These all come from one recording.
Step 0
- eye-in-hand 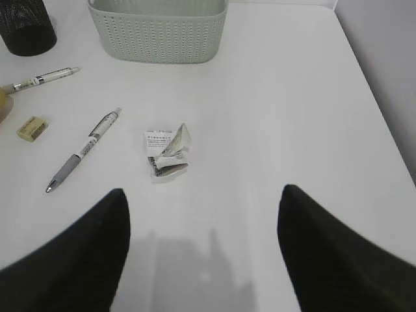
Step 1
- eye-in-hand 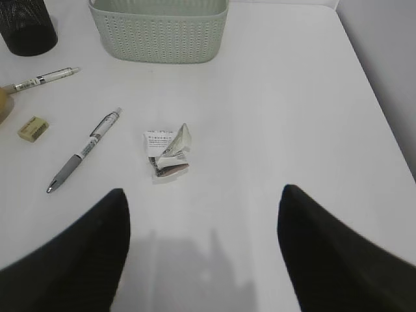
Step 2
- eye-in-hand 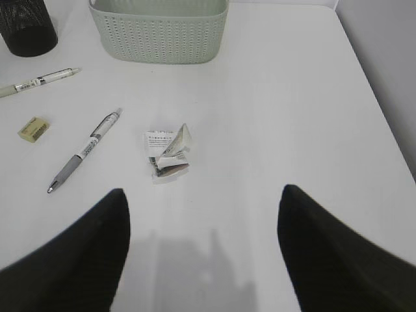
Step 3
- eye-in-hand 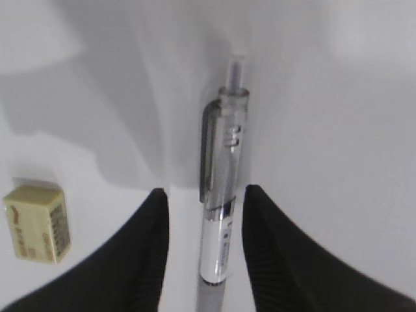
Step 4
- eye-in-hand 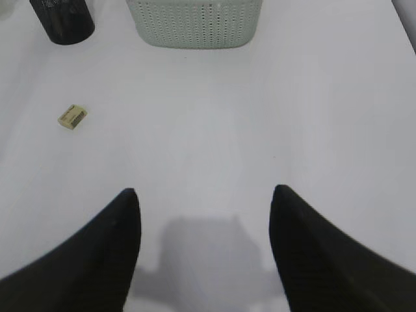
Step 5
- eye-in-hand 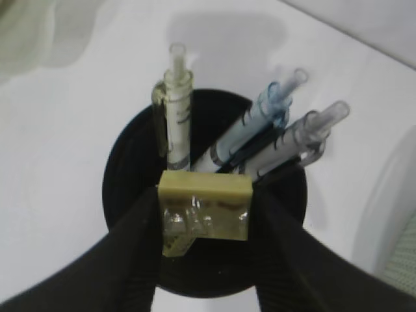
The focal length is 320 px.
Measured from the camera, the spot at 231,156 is 137 mm away.
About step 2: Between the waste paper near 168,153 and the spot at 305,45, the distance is 337 mm.
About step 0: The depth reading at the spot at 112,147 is 417 mm.
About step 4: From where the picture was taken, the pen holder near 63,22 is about 503 mm away.
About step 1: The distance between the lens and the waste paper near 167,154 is 395 mm.
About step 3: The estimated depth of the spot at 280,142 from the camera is 117 mm.
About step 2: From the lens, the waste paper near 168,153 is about 393 mm away.
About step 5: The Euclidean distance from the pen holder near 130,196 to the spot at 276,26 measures 171 mm.
